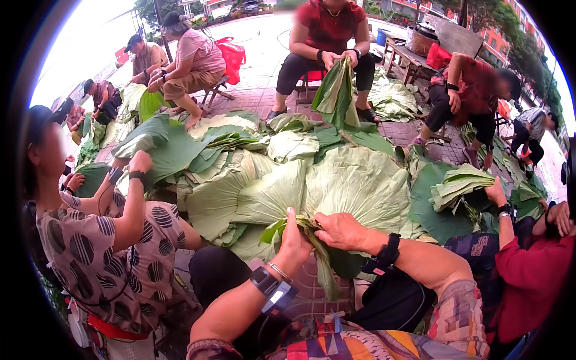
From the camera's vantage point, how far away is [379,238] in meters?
0.310

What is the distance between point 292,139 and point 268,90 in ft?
2.556

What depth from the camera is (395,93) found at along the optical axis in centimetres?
137.9

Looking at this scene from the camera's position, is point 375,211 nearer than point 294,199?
Yes

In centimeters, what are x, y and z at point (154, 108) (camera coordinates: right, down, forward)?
(-109.7, -52.8, 97.7)

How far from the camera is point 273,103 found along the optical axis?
1307mm

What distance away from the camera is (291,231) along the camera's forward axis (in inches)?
13.59

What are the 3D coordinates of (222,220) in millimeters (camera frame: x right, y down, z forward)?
(-339, 176, 724)

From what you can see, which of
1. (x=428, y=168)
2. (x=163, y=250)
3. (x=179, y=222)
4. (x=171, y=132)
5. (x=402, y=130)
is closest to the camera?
(x=163, y=250)

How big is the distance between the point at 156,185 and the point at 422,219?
1043 millimetres

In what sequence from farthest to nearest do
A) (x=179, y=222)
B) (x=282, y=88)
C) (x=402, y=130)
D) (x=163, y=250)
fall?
1. (x=402, y=130)
2. (x=282, y=88)
3. (x=179, y=222)
4. (x=163, y=250)

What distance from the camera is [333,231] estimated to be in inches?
13.36

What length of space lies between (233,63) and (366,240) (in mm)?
1485

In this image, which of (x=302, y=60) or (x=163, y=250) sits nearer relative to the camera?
(x=163, y=250)

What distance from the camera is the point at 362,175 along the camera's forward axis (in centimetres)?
74.3

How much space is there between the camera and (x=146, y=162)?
0.439m

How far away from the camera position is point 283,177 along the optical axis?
0.788m

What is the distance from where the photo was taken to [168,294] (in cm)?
38.2

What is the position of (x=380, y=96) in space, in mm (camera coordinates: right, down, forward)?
(636, -670, 1283)

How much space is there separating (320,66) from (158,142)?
2.754 feet

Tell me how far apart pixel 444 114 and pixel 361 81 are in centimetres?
55.8

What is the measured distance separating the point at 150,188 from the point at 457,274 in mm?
882

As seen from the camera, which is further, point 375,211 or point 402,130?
point 402,130
